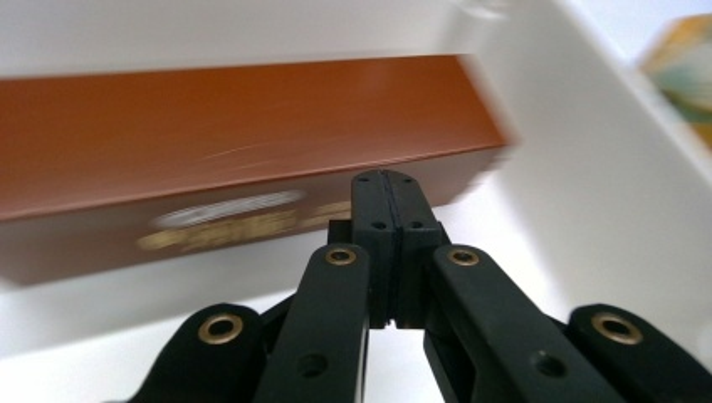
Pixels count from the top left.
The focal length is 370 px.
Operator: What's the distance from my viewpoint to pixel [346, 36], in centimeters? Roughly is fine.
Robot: Around 17 centimeters.
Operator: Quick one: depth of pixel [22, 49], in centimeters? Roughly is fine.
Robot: Roughly 13 centimeters.
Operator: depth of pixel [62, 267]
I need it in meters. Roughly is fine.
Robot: Roughly 0.13 meters.
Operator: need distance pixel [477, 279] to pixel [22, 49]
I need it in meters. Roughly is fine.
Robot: ~0.17 meters
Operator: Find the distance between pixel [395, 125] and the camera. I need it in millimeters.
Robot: It's about 136 millimeters away.
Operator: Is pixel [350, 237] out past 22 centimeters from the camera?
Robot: No
